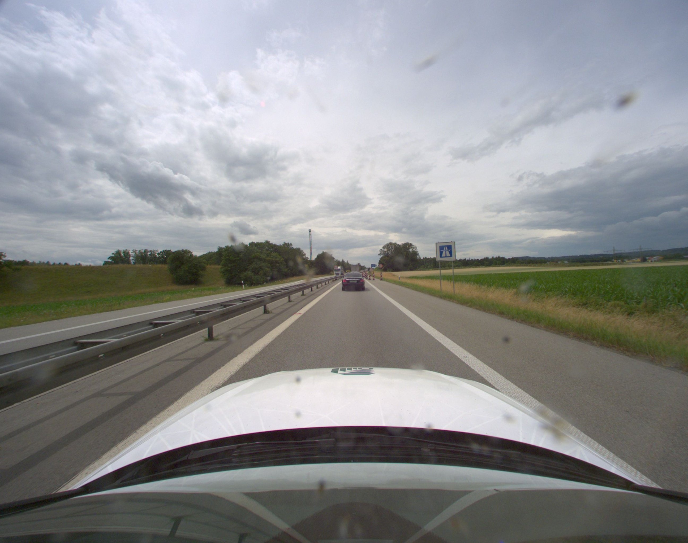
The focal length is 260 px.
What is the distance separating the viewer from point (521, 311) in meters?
7.78

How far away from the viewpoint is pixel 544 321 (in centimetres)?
683

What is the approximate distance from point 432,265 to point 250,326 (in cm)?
1311

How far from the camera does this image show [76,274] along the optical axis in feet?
247

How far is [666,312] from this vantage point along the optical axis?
35.9ft

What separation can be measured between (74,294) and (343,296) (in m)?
88.8

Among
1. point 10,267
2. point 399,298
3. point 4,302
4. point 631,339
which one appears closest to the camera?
point 631,339

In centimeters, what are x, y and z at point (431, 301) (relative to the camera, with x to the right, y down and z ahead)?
(390, 148, 1215)

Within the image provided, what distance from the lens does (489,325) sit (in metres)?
6.78

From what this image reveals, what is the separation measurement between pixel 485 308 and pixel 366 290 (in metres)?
11.0

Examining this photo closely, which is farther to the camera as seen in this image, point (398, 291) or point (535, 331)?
point (398, 291)

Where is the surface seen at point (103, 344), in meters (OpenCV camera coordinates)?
(-3.45, 1.03, 3.61)

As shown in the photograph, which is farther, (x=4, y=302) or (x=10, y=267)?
(x=10, y=267)

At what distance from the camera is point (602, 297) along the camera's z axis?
665 inches

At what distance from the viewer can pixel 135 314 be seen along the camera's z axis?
443 inches

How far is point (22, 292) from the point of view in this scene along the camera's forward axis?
63154 millimetres

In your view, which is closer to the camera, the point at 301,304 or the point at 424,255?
the point at 301,304

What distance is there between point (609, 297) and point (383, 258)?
36795 millimetres

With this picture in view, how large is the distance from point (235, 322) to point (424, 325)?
19.9 feet

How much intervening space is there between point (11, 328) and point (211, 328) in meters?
8.51

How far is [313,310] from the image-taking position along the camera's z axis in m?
9.90

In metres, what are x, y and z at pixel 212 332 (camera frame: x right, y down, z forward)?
(-3.31, 1.49, 6.25)

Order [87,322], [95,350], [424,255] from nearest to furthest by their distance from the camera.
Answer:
1. [95,350]
2. [87,322]
3. [424,255]
